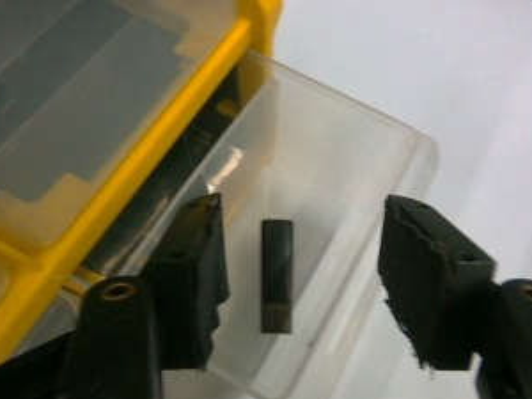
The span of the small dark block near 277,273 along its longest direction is 5.8 cm.
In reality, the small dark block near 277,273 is 1.6 cm wide.
